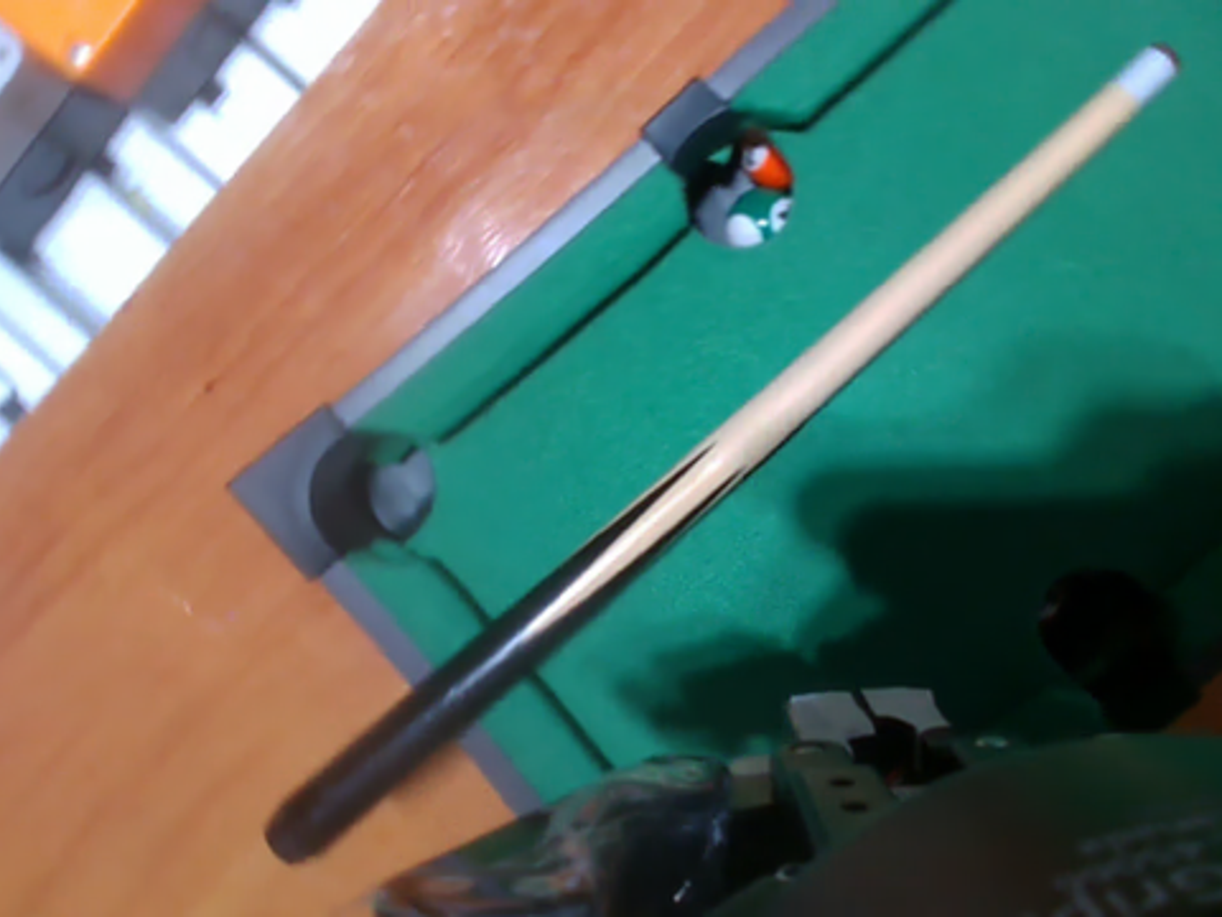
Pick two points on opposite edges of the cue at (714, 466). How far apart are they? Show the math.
Actual span ~ 34.9 cm
Opposite edges: (276, 852), (1174, 62)
Span in pixels = sqrt((1174 - 276)**2 + (852 - 62)**2) = 1196 px
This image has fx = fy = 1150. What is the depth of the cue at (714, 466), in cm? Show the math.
Depth = focal length * actual span / span in pixels = 1150 * 34.9 / 1196 = 33.6 cm
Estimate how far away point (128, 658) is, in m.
0.420
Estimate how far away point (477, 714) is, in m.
0.339
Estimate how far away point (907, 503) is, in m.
0.358
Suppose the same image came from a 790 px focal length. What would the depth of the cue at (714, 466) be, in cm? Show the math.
Depth = focal length * actual span / span in pixels = 790 * 34.9 / 1196 = 23.1 cm
